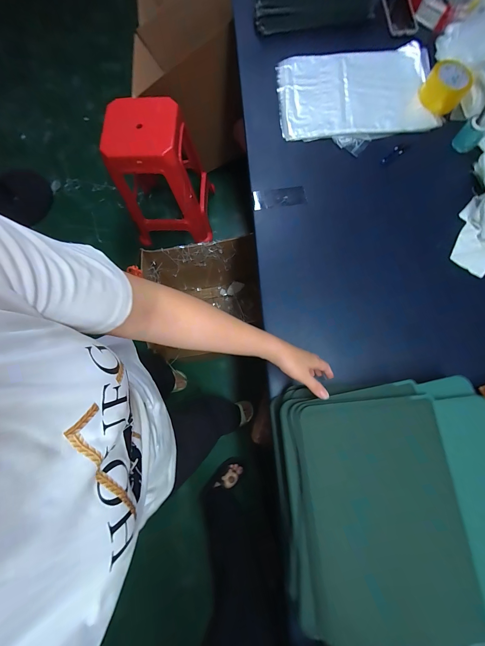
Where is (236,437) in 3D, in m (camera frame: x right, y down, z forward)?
(-0.031, 0.561, 1.274)

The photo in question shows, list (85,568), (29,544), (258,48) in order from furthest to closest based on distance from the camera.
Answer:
(258,48) → (85,568) → (29,544)

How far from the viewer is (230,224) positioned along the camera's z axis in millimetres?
1591

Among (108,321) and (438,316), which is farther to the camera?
(438,316)

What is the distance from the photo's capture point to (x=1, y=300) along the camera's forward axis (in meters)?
0.169

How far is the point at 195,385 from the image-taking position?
139.1 centimetres

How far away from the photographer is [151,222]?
4.413ft

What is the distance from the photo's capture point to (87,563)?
0.189 metres

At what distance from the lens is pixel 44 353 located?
0.192 meters

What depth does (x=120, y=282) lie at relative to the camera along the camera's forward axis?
0.890ft

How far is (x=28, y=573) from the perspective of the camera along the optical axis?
159 millimetres

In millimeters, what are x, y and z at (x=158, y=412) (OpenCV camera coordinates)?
(-152, 162, 469)

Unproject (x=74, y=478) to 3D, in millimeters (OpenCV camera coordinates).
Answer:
(-128, 118, 198)

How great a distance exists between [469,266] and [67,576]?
87.7 centimetres

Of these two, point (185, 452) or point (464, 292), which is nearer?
point (464, 292)

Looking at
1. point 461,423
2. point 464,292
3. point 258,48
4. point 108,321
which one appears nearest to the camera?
point 108,321

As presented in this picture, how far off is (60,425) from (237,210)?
1567 mm

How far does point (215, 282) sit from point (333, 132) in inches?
32.45

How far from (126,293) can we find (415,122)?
969mm

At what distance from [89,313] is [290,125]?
80.3cm

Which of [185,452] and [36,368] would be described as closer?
[36,368]

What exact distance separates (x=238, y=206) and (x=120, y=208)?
708 millimetres

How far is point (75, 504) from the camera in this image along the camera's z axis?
194 mm
